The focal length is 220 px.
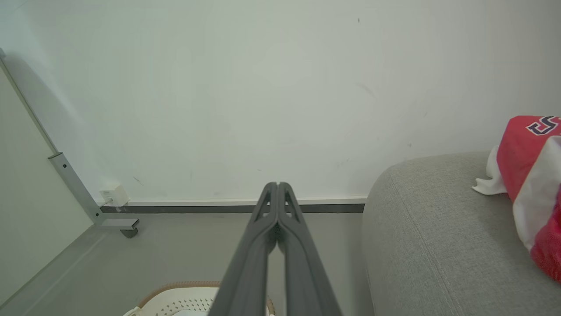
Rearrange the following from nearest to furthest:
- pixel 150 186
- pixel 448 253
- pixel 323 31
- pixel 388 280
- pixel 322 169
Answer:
pixel 448 253 < pixel 388 280 < pixel 323 31 < pixel 322 169 < pixel 150 186

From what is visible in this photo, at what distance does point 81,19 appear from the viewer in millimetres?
599

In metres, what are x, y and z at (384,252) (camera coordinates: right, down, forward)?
(0.165, 0.120, 0.329)

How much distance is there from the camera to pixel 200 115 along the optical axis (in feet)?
2.273

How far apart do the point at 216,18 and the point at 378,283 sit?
0.700m

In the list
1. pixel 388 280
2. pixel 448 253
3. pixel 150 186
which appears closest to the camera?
pixel 448 253

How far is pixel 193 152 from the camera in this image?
30.45 inches

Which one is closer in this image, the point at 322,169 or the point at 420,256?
the point at 420,256

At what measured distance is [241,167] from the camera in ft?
2.531

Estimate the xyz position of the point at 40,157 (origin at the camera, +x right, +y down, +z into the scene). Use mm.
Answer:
(-788, -60, 670)

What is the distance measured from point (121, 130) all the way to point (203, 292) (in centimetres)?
67.1

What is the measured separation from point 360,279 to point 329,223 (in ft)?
0.738

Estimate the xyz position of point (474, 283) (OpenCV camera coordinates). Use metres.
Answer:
(0.194, 0.106, 0.200)

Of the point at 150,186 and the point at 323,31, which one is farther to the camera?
the point at 150,186

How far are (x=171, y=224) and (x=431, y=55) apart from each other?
1.042m

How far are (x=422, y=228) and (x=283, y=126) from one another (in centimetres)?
47.6

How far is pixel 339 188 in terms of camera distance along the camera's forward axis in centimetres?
74.3

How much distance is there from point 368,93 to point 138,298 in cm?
88.8

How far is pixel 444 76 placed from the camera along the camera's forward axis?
515mm

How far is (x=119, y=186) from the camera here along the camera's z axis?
0.920 metres

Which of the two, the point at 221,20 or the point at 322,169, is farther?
the point at 322,169

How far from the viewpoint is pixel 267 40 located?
54.9 centimetres

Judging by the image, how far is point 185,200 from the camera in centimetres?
90.6
